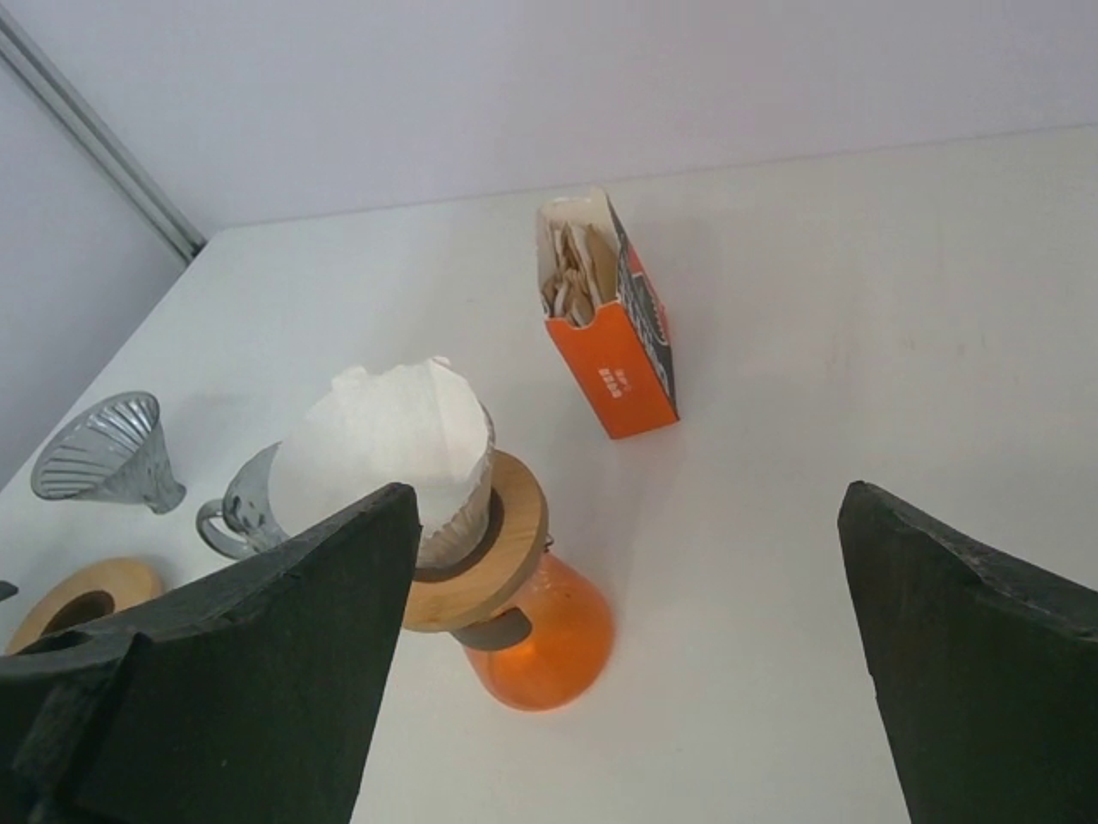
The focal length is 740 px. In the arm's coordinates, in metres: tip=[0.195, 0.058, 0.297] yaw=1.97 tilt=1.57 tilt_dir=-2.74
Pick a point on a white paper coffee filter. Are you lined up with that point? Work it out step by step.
White paper coffee filter: at (397, 428)
Where the gripper would land, going straight down: (782, 801)
Gap right in the image: about -0.138 m
Gap up in the image: about 0.124 m
Image right, in the arm's axes = (cos(yaw), sin(yaw)) = (cos(1.97), sin(1.97)) = (-0.389, 0.921)
Image up, in the arm's axes = (-sin(yaw), cos(yaw)) = (-0.921, -0.389)
Move = gap right * image right + gap up * image up = -0.138 * (-0.389, 0.921) + 0.124 * (-0.921, -0.389) = (-0.061, -0.175) m
New position = tip + move = (0.195, 0.058) + (-0.061, -0.175) = (0.134, -0.117) m
Distance to move = sqrt((-0.061)^2 + (-0.175)^2) = 0.185 m
Lined up (within 0.02 m)? 0.185 >= 0.02, so no
